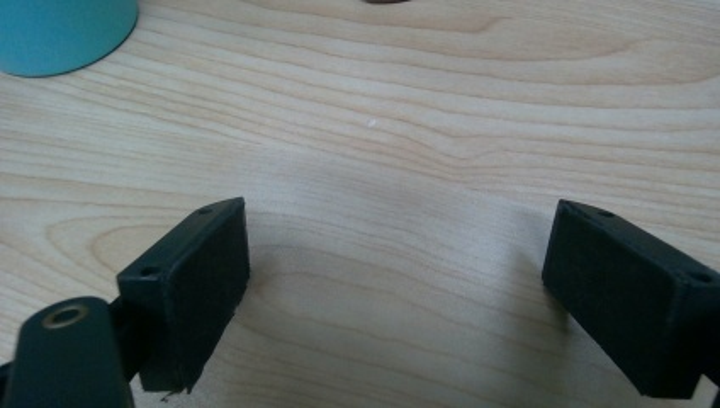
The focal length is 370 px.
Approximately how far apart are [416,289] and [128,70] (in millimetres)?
132

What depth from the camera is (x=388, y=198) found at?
11.3cm

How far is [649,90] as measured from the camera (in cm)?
13.4

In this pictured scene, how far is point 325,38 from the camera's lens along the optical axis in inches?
5.76

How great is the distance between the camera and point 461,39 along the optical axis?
5.74 inches

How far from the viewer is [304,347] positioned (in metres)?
0.093

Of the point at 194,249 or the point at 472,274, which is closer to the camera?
the point at 194,249

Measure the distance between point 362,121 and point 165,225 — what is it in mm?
70

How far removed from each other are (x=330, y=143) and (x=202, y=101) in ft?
0.164

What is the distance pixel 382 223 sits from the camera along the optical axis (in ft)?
0.358

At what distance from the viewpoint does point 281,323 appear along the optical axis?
0.315ft

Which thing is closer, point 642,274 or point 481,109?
point 642,274

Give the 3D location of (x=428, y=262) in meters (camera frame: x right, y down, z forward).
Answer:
(0.019, 0.017, 0.104)

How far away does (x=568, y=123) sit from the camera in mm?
127

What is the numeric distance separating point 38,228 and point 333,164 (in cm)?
9.0

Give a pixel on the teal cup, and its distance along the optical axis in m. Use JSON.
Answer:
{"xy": [60, 33], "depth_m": 0.127}

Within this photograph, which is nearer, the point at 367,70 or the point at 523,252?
the point at 523,252

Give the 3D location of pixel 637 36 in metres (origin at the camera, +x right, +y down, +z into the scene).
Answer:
(0.112, -0.067, 0.147)
